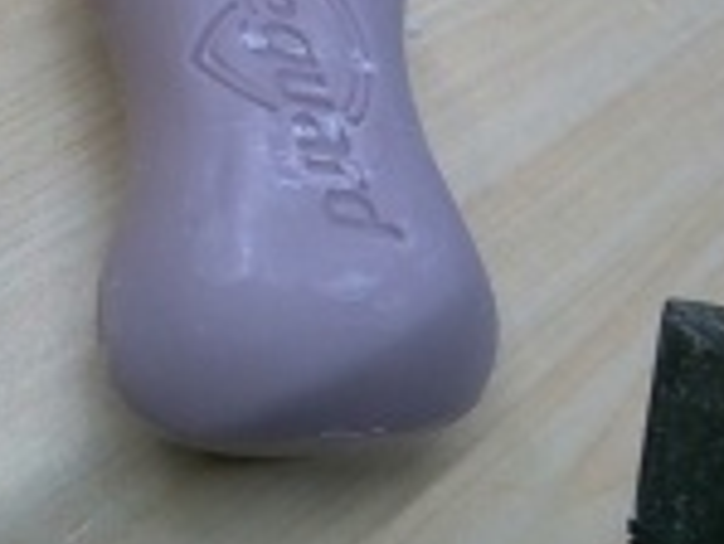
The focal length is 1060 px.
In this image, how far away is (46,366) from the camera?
165 millimetres

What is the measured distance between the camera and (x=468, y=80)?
0.721 ft

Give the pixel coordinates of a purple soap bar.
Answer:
[279, 143]

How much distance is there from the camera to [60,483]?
15.8 cm

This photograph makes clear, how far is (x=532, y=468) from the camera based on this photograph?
0.618 feet

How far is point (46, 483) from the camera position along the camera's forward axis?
15.7 cm

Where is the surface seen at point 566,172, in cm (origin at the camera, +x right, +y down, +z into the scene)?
(3.9, -2.0, 21.7)

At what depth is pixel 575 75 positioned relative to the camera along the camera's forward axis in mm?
229

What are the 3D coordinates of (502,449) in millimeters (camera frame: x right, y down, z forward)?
(23, 31, 188)

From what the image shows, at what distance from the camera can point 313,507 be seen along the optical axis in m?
0.171

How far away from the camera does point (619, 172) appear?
222 millimetres
